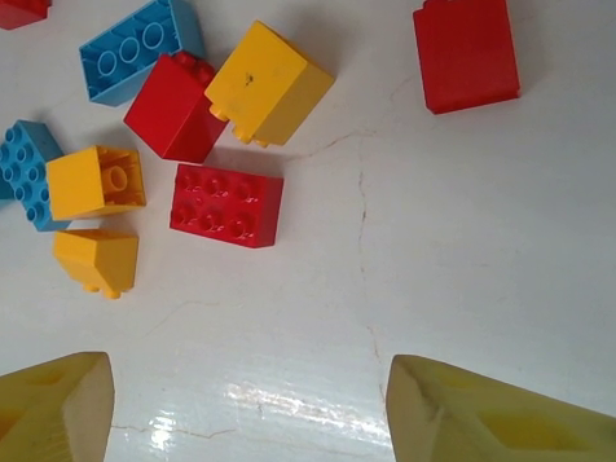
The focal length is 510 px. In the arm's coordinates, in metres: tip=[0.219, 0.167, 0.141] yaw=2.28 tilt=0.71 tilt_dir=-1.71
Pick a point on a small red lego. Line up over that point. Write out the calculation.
Small red lego: at (462, 34)
Spot straight below the gripper: (407, 292)
Error right in the picture ≈ 0.024 m
Error up in the picture ≈ 0.098 m
Picture right, in the arm's axes = (cos(yaw), sin(yaw)) = (cos(2.28), sin(2.28)) = (-0.651, 0.759)
Picture up, in the arm's axes = (-sin(yaw), cos(yaw)) = (-0.759, -0.651)
Move = error right × picture right + error up × picture up = 0.024 × (-0.651, 0.759) + 0.098 × (-0.759, -0.651) = (-0.090, -0.046) m
Goal = tip + move = (0.219, 0.167) + (-0.090, -0.046) = (0.129, 0.121) m
Distance to move = √((-0.090)² + (-0.046)²) = 0.101 m
Already lined up (within 0.02 m)? 0.101 ≥ 0.02, so no
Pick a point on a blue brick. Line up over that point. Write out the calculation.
Blue brick: at (121, 57)
Spot straight below the gripper: (407, 292)
Error right in the picture ≈ -0.135 m
Error up in the picture ≈ 0.112 m
Picture right, in the arm's axes = (cos(yaw), sin(yaw)) = (cos(2.28), sin(2.28)) = (-0.651, 0.759)
Picture up, in the arm's axes = (-sin(yaw), cos(yaw)) = (-0.759, -0.651)
Move = error right × picture right + error up × picture up = -0.135 × (-0.651, 0.759) + 0.112 × (-0.759, -0.651) = (0.003, -0.175) m
Goal = tip + move = (0.219, 0.167) + (0.003, -0.175) = (0.222, -0.008) m
Distance to move = √(0.003² + (-0.175)²) = 0.175 m
Already lined up (within 0.02 m)? 0.175 ≥ 0.02, so no
